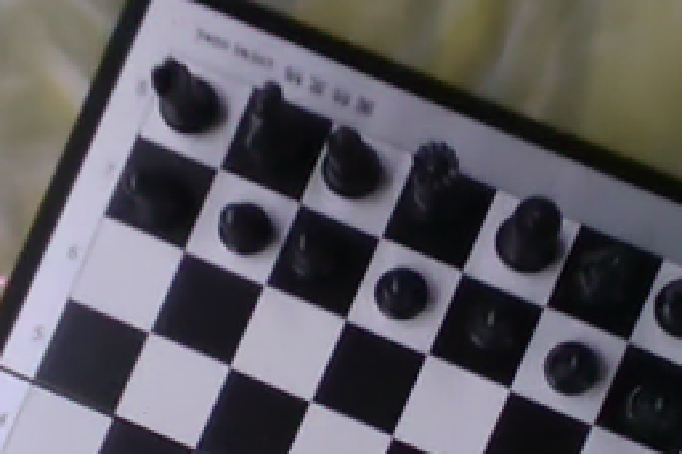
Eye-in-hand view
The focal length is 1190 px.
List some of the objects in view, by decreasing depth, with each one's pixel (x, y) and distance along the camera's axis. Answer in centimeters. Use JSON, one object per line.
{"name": "black chess piece", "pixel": [648, 412], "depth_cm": 29.0}
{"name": "black chess piece", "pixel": [245, 227], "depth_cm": 29.0}
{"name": "black chess piece", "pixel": [402, 293], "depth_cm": 29.0}
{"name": "black chess piece", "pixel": [189, 104], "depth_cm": 28.9}
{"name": "black chess piece", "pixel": [603, 277], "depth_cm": 28.8}
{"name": "black chess piece", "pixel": [351, 165], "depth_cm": 28.8}
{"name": "black chess piece", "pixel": [569, 367], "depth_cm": 28.6}
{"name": "black chess piece", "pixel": [529, 240], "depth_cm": 28.2}
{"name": "black chess piece", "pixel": [492, 327], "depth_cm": 28.0}
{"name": "black chess piece", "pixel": [436, 173], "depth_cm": 27.0}

